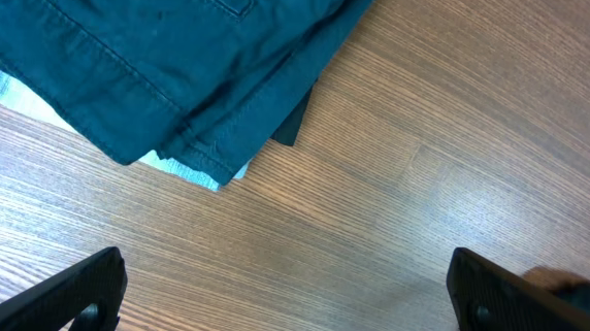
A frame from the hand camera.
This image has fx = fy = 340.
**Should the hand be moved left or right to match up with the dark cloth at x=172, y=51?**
Left.

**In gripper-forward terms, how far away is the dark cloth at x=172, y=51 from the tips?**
9.4 cm.

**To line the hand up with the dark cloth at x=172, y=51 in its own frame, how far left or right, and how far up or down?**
5.6 cm left, 4.3 cm up.

